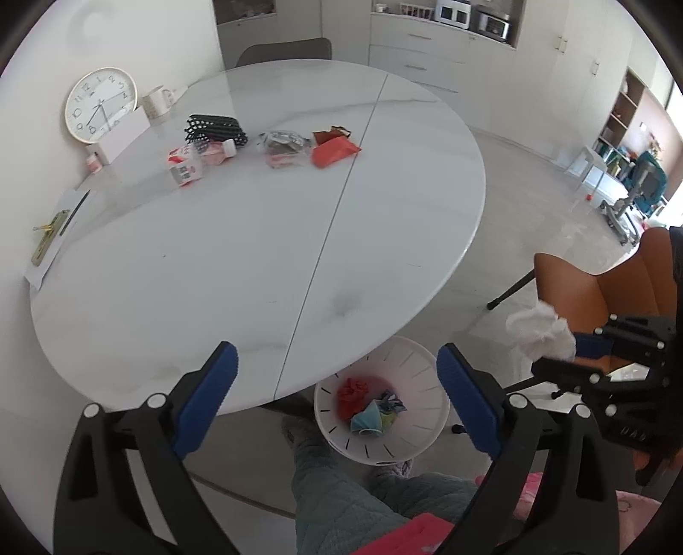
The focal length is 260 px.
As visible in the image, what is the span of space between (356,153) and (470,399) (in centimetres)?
43.0

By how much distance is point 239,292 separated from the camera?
0.29 metres

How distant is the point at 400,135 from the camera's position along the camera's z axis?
1.509 ft

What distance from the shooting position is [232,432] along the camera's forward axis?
0.82m

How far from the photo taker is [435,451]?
79.4cm

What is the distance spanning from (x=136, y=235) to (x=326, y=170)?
0.34m

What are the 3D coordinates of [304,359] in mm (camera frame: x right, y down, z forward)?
(-33, 82, 254)

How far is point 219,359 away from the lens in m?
0.09

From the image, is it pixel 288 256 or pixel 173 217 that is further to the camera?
pixel 173 217

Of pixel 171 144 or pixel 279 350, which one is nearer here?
pixel 279 350

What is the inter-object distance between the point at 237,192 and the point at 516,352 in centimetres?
125.0

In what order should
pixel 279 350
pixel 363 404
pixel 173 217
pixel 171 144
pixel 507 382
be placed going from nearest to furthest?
1. pixel 279 350
2. pixel 173 217
3. pixel 171 144
4. pixel 363 404
5. pixel 507 382

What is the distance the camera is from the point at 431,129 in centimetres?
48.1

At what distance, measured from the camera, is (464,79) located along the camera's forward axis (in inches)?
59.73

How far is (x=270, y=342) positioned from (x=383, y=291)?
5.33 inches

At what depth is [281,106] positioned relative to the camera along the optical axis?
53.4cm

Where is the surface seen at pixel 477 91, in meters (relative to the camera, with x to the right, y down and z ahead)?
(1.191, -1.581, 1.564)

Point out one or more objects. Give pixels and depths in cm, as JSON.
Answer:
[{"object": "white bin", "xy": [421, 384], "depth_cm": 53.0}, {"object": "round table", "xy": [256, 239], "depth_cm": 32.7}]
